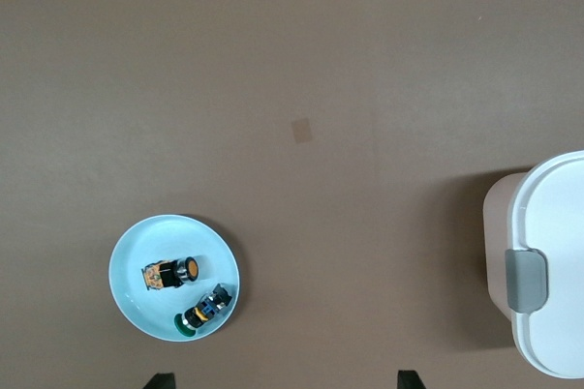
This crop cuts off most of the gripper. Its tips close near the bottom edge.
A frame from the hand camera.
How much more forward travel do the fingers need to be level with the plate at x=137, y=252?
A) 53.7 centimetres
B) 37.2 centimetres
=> B) 37.2 centimetres
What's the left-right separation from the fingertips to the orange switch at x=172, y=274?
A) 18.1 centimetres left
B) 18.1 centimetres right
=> A) 18.1 centimetres left
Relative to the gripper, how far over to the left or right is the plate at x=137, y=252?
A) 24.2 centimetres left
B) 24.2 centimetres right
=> A) 24.2 centimetres left
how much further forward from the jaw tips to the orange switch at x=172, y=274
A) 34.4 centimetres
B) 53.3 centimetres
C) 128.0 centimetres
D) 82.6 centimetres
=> A) 34.4 centimetres
